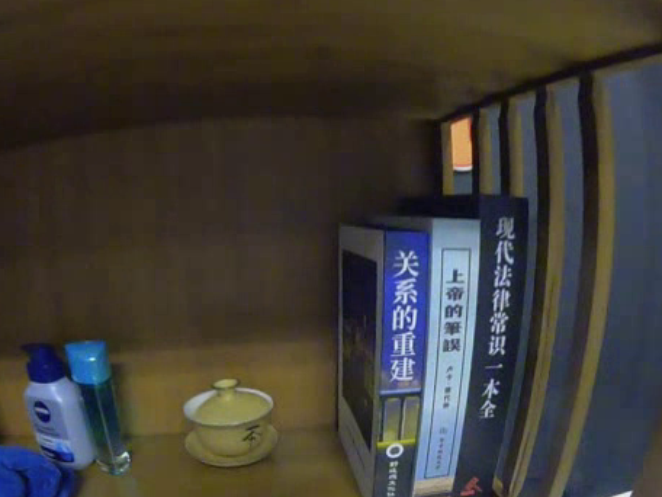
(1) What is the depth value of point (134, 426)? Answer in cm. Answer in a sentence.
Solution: Along the camera's viewing axis, point (134, 426) is 46.7 centimeters out.
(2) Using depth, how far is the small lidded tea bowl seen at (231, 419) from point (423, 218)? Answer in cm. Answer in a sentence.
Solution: The segment joining the small lidded tea bowl seen at (231, 419) and point (423, 218) has a length of 25.6 centimeters.
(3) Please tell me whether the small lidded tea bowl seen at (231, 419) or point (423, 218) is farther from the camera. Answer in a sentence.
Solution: Of the small lidded tea bowl seen at (231, 419) and point (423, 218), the one farther from the camera is the small lidded tea bowl seen at (231, 419).
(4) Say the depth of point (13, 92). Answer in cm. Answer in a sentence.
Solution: The estimated depth of point (13, 92) from the camera is 26.4 centimeters.
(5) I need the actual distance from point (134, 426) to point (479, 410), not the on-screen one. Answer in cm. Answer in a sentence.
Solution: The distance from point (134, 426) to point (479, 410) is 37.9 centimeters.
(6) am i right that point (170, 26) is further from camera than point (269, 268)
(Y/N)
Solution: N
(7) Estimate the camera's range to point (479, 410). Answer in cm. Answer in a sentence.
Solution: In camera coordinates, point (479, 410) has a depth of 31.5 centimeters.
